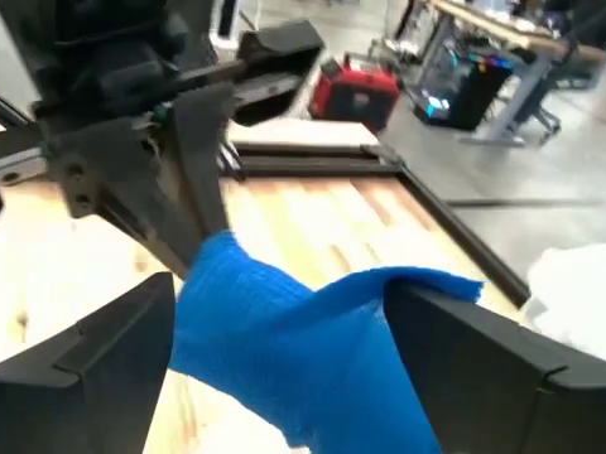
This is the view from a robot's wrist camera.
are your jaws right of the plastic bag at (x=590, y=304)? no
If the robot picked up the blue weave at (x=287, y=344) and carried it to the plastic bag at (x=590, y=304), would that object end up farther from the camera or closer to it than where it started? farther
Getting the plastic bag at (x=590, y=304) to the blue weave at (x=287, y=344) means moving it which way on screen, right or left? left
